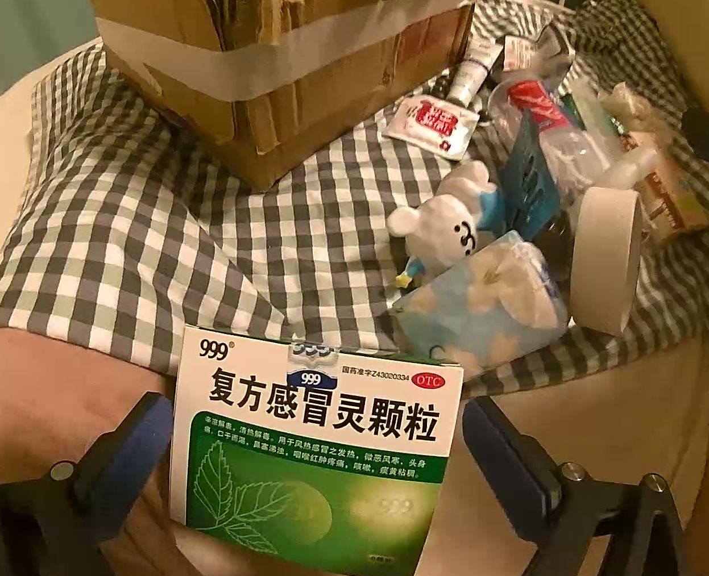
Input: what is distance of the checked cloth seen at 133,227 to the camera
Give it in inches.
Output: 5.5 inches.
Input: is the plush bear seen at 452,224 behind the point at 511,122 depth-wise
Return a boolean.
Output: False
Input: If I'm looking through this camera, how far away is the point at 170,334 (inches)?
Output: 5.3 inches.
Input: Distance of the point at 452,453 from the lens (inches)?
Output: 6.0 inches.
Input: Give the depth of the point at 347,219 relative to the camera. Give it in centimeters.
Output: 21.1 centimeters.
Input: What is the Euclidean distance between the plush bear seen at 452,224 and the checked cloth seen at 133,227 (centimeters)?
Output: 15.6 centimeters.
